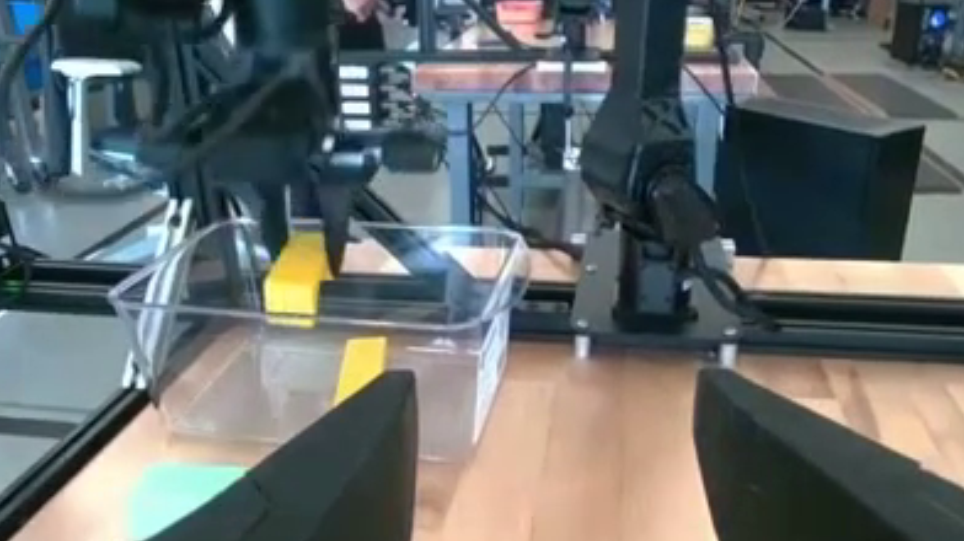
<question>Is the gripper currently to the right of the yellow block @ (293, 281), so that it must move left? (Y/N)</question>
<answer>Y.</answer>
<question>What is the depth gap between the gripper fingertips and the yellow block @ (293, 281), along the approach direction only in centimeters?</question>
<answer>37.7</answer>
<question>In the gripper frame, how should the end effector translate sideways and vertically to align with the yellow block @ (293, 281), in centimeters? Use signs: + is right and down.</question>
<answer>[-13.8, 13.4]</answer>
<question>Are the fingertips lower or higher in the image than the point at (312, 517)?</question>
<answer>Higher.</answer>
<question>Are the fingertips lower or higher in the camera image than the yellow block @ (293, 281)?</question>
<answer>Lower.</answer>
